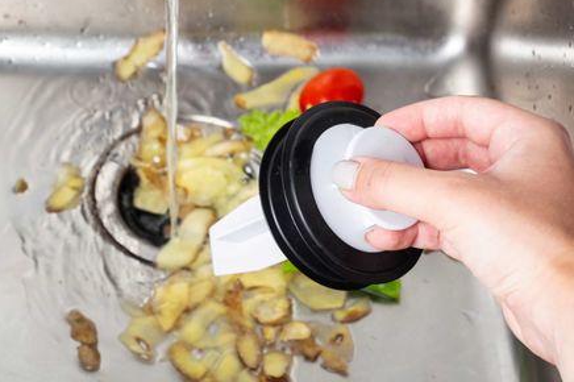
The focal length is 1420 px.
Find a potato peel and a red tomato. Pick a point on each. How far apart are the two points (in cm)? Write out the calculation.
Potato peel: at (274, 90), depth ≈ 92.9 cm
Red tomato: at (332, 87), depth ≈ 90.6 cm
Offset in the image plane ≈ 3.6 cm
Depth offset = 92.9 - 90.6 = 2.3 cm
Straight-line distance = √(offset in the image plane² + depth offset²) = √(3.6² + 2.3²) = 4.3 cm
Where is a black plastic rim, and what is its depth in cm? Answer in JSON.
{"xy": [304, 210], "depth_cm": 68.1}
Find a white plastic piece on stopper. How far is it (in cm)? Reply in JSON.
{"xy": [336, 211], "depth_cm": 67.8}
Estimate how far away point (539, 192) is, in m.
0.625
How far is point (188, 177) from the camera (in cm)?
88.0
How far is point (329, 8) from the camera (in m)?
0.943
